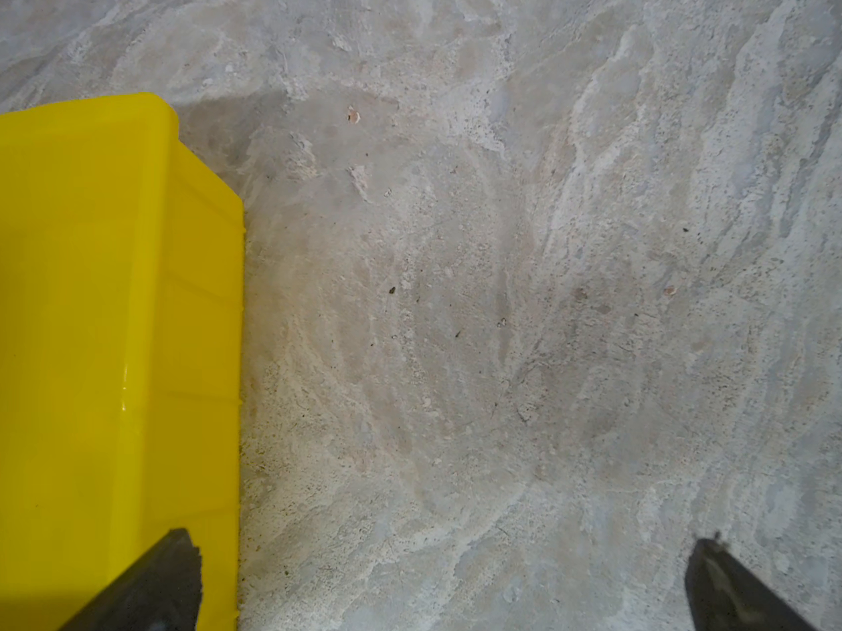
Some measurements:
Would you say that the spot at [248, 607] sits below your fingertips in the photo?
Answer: yes
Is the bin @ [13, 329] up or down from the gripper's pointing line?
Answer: down
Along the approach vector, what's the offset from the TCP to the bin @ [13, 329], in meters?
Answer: 0.160 meters
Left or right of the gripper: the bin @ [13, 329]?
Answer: left
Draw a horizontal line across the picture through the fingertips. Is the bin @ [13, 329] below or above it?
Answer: above
